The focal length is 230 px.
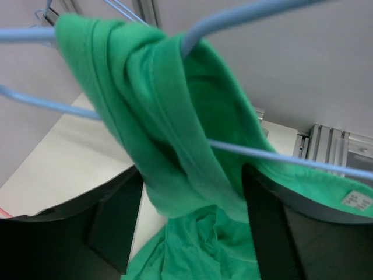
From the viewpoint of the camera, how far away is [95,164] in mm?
636

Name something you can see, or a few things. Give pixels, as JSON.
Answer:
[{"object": "hanger wire", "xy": [280, 158]}, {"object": "bunched green strap", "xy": [175, 146]}]

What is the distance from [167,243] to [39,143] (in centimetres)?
50.4

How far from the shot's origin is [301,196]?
0.09 m

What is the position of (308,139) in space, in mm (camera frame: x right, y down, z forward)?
(336, -4, 638)

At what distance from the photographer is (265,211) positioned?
10.1 centimetres

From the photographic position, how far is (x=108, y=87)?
9.5cm

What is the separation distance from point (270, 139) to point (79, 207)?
61.3cm

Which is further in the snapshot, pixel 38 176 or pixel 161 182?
pixel 38 176

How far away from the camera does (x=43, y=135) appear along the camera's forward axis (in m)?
0.69

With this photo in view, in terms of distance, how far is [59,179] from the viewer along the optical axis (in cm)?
62.1

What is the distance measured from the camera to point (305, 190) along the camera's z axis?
14.9cm

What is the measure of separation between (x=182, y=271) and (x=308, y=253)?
0.46m

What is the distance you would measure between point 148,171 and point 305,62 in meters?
0.48

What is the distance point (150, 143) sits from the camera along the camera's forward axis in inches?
4.64

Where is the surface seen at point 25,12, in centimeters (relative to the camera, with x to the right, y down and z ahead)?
(-39.6, -30.9, 54.6)

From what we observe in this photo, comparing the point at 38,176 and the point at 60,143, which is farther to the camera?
the point at 60,143

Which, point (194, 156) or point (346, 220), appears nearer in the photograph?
point (346, 220)
